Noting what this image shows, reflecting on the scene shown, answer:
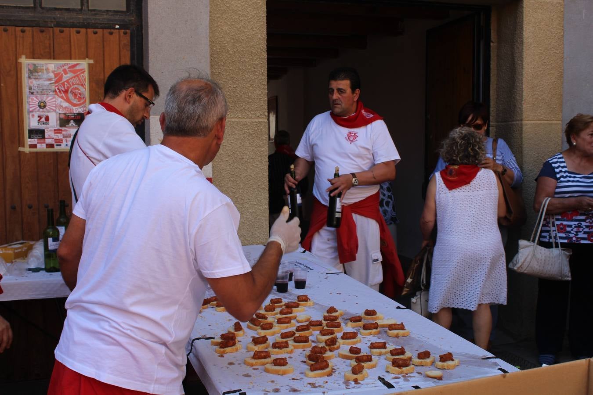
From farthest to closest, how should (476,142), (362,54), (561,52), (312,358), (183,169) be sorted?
(362,54), (561,52), (476,142), (312,358), (183,169)

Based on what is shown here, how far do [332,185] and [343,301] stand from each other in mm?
1533

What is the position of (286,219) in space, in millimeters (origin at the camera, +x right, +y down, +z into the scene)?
(-39, 86, 2344)

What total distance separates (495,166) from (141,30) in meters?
2.96

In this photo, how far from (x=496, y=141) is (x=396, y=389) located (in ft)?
12.1

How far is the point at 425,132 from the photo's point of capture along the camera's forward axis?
7.61 m

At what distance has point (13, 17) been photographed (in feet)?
14.0

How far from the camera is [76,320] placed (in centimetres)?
192

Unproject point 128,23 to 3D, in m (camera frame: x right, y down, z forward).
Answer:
(-1.28, -1.32, 4.53)

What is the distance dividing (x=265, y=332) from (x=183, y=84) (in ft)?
3.77

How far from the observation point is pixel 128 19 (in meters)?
4.53

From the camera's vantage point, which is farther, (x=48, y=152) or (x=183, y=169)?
(x=48, y=152)

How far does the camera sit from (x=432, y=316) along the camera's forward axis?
4836 millimetres

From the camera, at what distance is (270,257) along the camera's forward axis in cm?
209

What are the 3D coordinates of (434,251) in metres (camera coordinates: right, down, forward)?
(1.06, 0.41, 4.56)

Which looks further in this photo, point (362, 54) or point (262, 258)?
point (362, 54)

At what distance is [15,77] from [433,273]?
341 centimetres

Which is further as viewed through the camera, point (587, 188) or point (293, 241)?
point (587, 188)

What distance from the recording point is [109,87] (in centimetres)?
348

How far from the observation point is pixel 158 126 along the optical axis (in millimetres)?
4465

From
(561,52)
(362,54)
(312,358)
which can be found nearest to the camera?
(312,358)

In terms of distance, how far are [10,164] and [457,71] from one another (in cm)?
446

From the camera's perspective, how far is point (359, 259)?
4.69m
